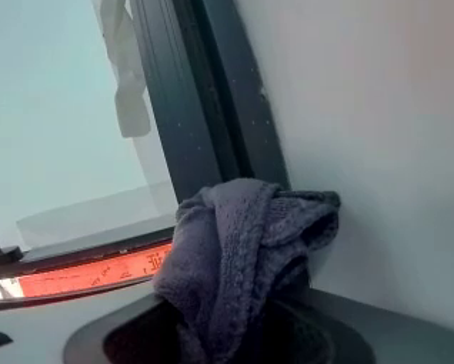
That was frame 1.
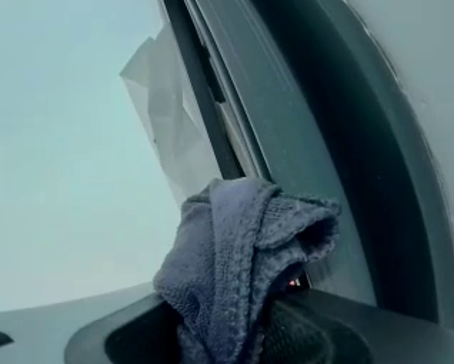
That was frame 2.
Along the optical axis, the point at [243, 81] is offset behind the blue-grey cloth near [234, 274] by 30 mm.
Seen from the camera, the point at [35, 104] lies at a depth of 241 mm.
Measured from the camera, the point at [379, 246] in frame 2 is 83 mm away.
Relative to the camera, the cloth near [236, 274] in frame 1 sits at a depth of 71 mm.
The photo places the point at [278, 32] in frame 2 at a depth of 97 mm.
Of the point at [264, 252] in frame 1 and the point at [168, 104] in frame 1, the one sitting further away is the point at [168, 104] in frame 1.
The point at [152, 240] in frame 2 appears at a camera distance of 254 mm.
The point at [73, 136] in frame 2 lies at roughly 248 mm from the camera.
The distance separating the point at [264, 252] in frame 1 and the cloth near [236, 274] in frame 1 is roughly 13 mm.
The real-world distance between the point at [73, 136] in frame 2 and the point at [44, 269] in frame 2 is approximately 191 mm.
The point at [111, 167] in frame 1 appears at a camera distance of 305 mm.
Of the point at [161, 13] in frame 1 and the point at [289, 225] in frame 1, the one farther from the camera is the point at [161, 13] in frame 1.
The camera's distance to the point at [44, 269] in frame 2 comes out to 239 mm.
